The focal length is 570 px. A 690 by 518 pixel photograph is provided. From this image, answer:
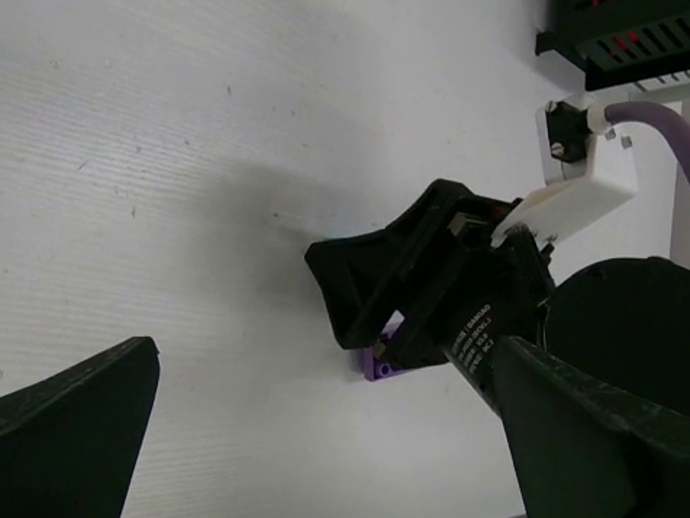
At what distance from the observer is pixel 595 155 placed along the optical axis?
0.775 ft

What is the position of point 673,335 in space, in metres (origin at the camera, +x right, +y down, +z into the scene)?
(0.097, 0.023, 0.165)

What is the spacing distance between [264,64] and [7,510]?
290mm

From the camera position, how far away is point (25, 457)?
89 mm

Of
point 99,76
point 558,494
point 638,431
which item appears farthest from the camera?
point 99,76

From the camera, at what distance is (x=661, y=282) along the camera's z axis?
173mm

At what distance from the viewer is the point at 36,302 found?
25.1 centimetres

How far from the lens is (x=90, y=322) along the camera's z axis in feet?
0.875

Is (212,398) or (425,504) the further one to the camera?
(425,504)

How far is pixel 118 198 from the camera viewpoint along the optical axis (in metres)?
0.276

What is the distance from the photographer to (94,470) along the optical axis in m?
0.113

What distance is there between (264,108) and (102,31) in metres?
0.094

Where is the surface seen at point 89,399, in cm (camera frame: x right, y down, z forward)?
(-5.1, 2.8, 11.2)

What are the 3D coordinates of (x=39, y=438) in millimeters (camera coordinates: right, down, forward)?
(-52, 30, 94)

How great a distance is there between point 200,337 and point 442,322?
0.427ft

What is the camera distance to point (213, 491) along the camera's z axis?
310 mm

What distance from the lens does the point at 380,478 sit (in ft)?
1.306

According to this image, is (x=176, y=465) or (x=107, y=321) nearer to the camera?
(x=107, y=321)

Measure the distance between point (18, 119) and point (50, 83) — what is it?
22 millimetres

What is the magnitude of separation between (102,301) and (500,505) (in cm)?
40.1

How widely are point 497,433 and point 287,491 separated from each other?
22.9 cm

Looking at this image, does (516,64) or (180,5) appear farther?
(516,64)

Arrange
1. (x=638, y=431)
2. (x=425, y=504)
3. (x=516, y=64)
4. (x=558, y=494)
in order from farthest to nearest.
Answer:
(x=516, y=64), (x=425, y=504), (x=558, y=494), (x=638, y=431)
